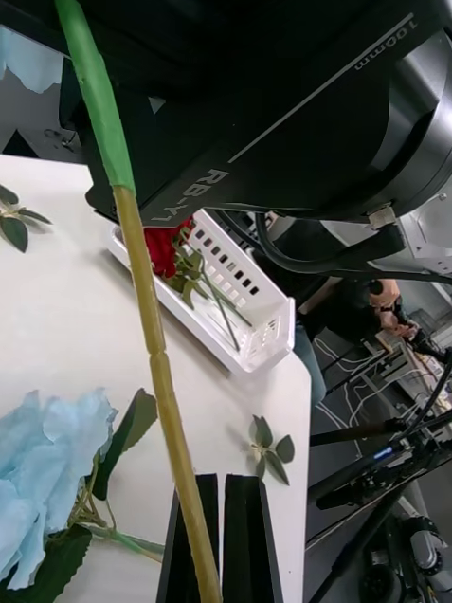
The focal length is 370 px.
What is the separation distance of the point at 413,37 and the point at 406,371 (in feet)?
13.38

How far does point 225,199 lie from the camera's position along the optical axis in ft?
0.39

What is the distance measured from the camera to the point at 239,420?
0.58m

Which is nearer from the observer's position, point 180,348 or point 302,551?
point 302,551

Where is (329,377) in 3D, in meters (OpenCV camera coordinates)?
(0.956, 0.707, 3.448)

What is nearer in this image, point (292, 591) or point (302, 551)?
point (292, 591)

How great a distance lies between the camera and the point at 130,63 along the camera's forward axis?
79 mm

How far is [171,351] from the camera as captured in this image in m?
0.57

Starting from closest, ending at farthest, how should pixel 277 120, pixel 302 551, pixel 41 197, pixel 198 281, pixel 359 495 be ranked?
pixel 277 120 < pixel 302 551 < pixel 41 197 < pixel 198 281 < pixel 359 495

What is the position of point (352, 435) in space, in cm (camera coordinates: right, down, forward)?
(44.0, 46.6, 128.7)

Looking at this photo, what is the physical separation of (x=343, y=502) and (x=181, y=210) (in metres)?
1.22

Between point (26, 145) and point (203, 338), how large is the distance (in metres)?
1.89

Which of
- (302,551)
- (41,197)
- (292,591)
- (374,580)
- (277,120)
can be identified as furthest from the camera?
(374,580)

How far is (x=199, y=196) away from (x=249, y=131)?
0.093 ft

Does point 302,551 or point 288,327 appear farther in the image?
point 288,327

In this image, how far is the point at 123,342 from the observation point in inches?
19.69

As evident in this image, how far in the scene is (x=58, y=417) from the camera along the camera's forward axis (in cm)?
24.7

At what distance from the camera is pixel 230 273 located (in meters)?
0.83

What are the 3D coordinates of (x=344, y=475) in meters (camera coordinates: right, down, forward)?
(0.355, 0.523, 1.111)

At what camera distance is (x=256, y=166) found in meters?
0.10

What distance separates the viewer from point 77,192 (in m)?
0.68

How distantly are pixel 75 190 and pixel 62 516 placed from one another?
605 mm

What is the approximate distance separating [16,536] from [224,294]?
670 millimetres
